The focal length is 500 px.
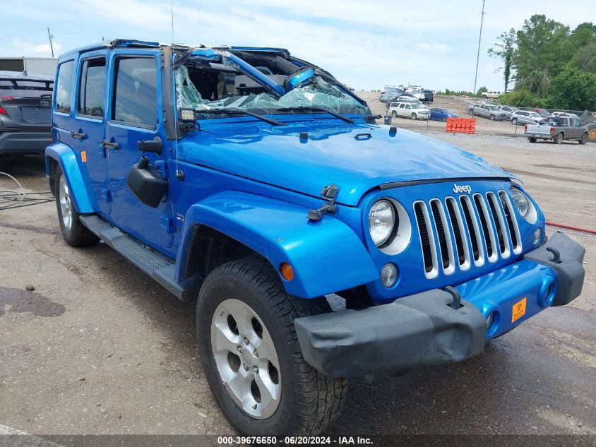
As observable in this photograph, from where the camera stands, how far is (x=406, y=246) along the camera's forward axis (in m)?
2.33

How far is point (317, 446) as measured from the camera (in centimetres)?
253

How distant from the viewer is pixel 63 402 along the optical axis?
2.84 meters

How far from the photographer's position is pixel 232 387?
8.47ft

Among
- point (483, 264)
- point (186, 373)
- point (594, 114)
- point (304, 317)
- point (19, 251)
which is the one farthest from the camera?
point (594, 114)

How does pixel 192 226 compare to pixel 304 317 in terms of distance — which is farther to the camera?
pixel 192 226

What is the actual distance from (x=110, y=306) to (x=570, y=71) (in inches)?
2468

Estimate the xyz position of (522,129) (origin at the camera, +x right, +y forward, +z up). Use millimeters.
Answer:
(16227, 36520, 6799)

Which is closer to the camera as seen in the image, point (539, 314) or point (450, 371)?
point (450, 371)

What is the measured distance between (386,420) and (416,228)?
1129 millimetres

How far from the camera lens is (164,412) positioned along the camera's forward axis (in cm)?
278

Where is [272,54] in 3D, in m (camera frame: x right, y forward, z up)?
(-0.23, 4.50, 1.51)

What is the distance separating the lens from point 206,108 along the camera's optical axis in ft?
11.1

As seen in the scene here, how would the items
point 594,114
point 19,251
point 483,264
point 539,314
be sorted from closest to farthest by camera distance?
point 483,264 < point 539,314 < point 19,251 < point 594,114

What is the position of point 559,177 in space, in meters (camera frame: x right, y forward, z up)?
(6.43, 12.41, 1.13)

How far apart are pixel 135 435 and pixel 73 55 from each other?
3910 mm

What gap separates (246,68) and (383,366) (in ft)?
7.85

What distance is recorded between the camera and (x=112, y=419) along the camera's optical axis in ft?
8.87

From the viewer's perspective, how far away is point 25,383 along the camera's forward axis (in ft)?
9.86

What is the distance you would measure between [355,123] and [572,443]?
252cm

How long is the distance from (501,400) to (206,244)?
197cm

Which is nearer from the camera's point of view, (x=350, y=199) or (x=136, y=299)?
(x=350, y=199)

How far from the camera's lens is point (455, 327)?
210cm
